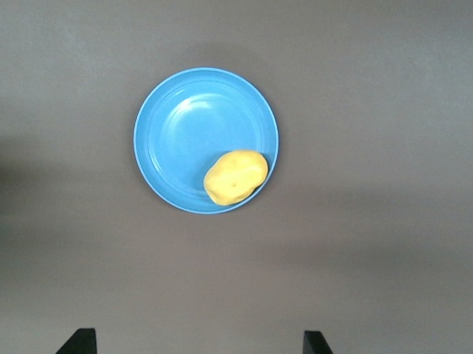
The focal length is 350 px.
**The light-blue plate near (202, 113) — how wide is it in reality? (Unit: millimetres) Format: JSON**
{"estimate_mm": 201}

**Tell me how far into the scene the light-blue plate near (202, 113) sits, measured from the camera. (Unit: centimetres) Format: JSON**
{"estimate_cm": 49.2}

